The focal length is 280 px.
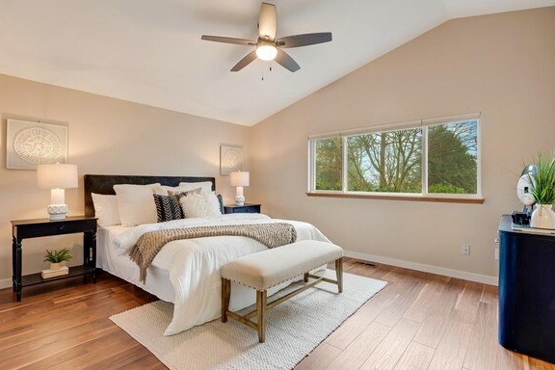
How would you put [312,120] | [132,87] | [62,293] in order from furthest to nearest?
1. [312,120]
2. [132,87]
3. [62,293]

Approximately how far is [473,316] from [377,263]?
1.55 meters

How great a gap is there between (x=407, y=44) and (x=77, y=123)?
14.1ft

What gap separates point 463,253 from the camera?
3.44 m

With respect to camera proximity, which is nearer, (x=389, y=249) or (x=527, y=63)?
(x=527, y=63)

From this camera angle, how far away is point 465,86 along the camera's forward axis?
3.41 meters

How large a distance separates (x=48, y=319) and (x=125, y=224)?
1.21m

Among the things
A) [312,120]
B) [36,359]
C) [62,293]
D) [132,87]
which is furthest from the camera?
[312,120]

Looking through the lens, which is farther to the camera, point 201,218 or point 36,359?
point 201,218

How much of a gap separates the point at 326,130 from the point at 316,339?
3256 millimetres

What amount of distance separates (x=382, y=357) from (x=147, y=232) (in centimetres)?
218

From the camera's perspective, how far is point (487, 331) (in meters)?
2.26

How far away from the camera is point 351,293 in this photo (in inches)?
116

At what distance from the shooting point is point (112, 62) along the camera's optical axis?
121 inches

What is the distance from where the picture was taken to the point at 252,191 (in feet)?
18.5

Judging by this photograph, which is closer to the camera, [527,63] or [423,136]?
[527,63]

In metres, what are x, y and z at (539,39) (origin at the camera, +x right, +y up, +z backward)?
(2.64, 1.46, -3.00)

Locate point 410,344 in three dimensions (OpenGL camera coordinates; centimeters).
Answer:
(96, -115, -208)

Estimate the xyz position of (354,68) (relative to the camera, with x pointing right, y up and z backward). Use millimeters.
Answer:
(1112, 1697, -4227)

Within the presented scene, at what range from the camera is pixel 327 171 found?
473 centimetres

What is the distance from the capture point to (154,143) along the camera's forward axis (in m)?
4.19

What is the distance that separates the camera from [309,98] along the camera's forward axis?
4793 millimetres

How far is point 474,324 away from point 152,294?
2796 millimetres
